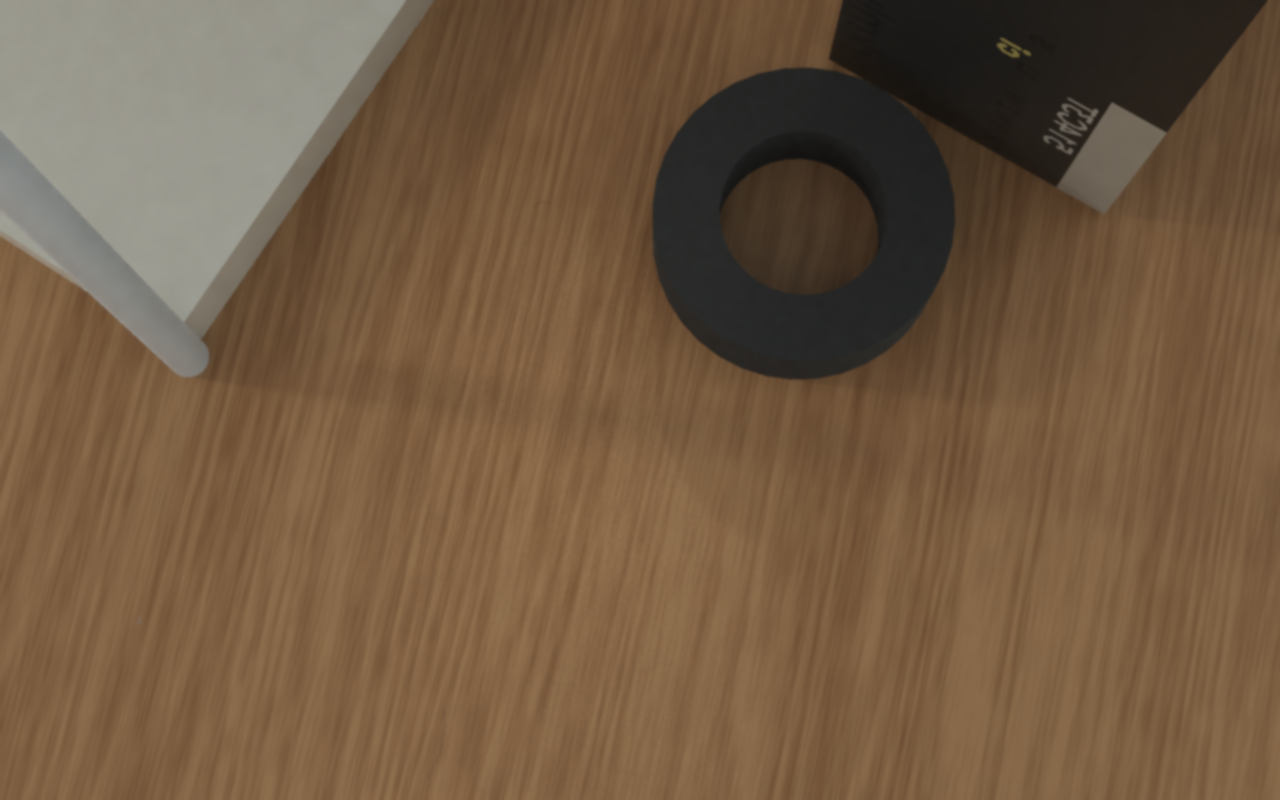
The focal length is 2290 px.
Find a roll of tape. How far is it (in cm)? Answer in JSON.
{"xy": [837, 139], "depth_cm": 43.7}
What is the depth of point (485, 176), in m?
0.455
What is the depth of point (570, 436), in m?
0.446
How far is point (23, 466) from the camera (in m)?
0.445
